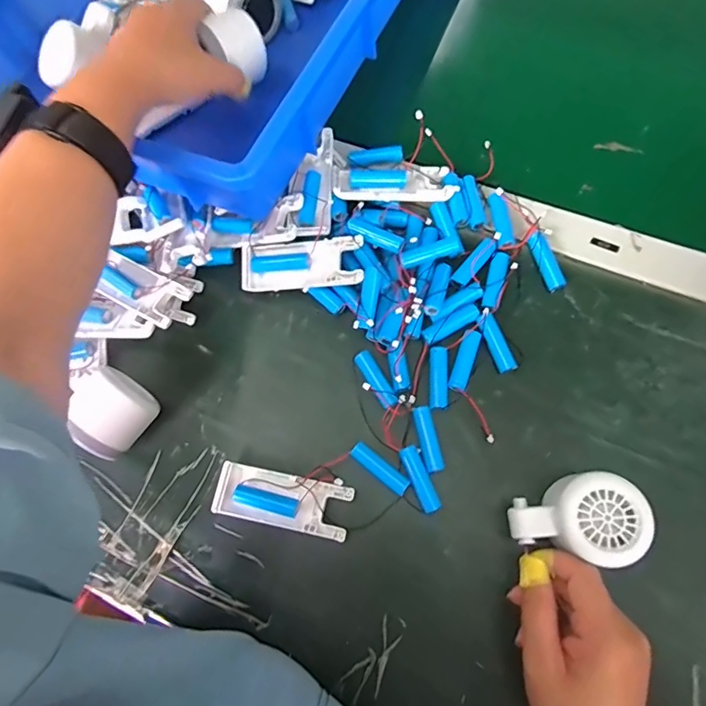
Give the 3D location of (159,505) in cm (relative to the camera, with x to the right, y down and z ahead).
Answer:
(-15.6, 12.3, 39.4)

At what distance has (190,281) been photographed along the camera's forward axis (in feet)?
1.389

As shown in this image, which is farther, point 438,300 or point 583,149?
point 583,149

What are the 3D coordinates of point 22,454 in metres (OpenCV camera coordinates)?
(-0.146, 0.045, 0.215)

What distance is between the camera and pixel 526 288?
416 millimetres

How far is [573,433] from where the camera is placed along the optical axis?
379mm

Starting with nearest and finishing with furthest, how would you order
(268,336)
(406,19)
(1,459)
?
(1,459) < (268,336) < (406,19)

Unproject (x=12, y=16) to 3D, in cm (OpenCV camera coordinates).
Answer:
(-33.9, -33.4, 48.4)

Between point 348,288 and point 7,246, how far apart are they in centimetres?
24.2

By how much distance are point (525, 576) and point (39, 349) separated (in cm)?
33.0

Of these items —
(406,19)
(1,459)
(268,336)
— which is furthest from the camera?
(406,19)

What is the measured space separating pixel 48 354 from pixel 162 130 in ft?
0.901

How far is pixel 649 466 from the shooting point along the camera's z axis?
0.365 m

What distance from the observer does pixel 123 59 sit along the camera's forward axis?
0.325 m

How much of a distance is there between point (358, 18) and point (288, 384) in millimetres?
306

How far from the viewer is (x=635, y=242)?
0.413 m

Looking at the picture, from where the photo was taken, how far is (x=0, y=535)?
0.210 meters

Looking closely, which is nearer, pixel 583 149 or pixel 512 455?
pixel 512 455

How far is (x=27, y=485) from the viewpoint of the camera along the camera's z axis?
0.217 metres

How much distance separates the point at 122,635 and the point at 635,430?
368 millimetres

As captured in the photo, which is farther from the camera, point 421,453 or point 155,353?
point 155,353

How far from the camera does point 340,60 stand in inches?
15.60
